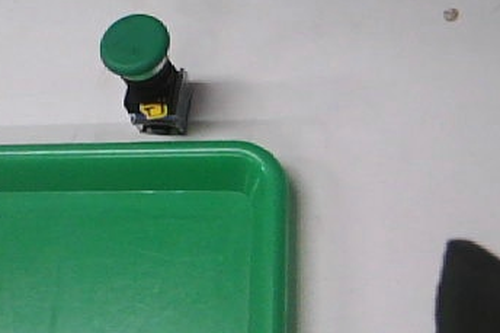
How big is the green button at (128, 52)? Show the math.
Real span ≈ 3.7 cm
Edge pixels: (113, 72), (156, 19)
Apparent span = √((156 − 113)² + (72 − 19)²) = 68 px
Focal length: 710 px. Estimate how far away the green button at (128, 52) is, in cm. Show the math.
Distance from the camera = focal length × real span ÷ apparent span = 710 × 3.7 ÷ 68 = 38.6 cm
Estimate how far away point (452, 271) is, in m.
0.11
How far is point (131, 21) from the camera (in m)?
0.38
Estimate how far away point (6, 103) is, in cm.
46.7
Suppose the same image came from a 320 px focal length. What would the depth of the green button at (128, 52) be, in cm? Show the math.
Distance from the camera = focal length × real span ÷ apparent span = 320 × 3.7 ÷ 68 = 17.4 cm
